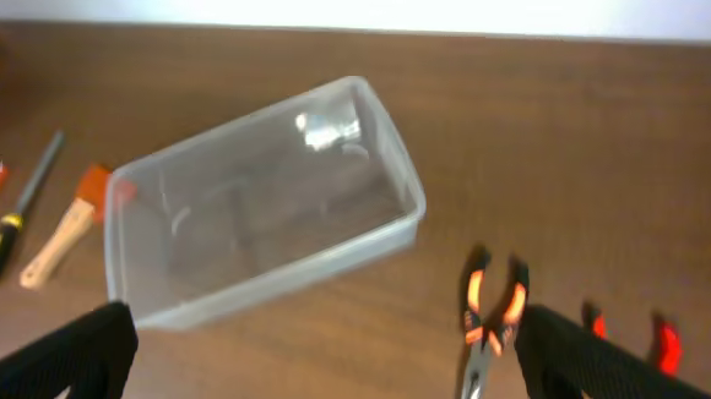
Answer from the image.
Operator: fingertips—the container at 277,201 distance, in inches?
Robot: 16.4 in
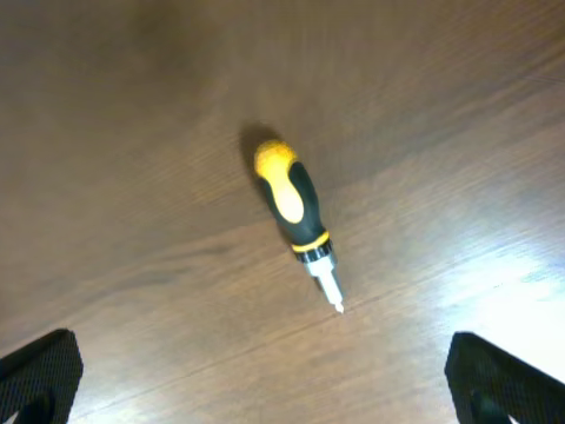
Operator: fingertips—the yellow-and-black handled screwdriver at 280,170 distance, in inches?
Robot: 5.5 in
